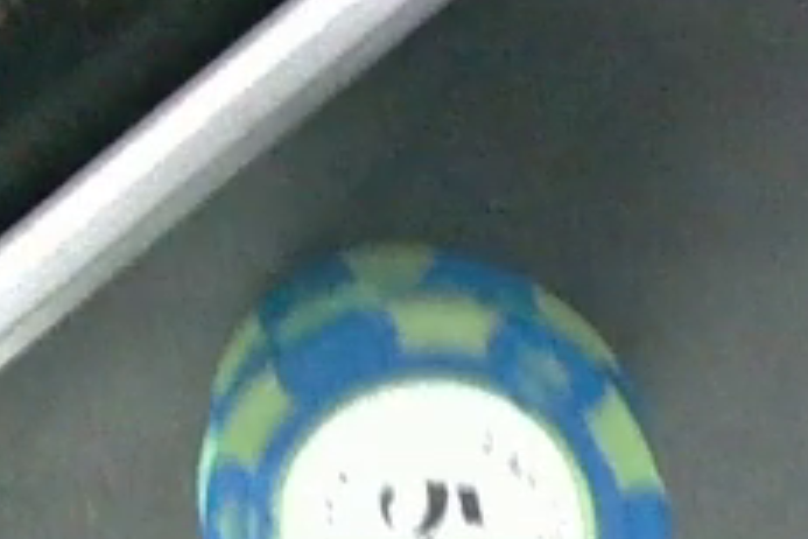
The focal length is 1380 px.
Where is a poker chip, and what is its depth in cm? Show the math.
Position in the image: (431, 498)
Opposite edges: (201, 504), (666, 504)
Apparent size = 666 - 201 = 465 px
True size ~ 3.9 cm
Depth = focal length * true size / apparent size = 1380 * 3.9 / 465 = 11.6 cm
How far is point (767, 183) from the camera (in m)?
0.14
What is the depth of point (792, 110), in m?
0.14
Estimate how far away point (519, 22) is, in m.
0.14
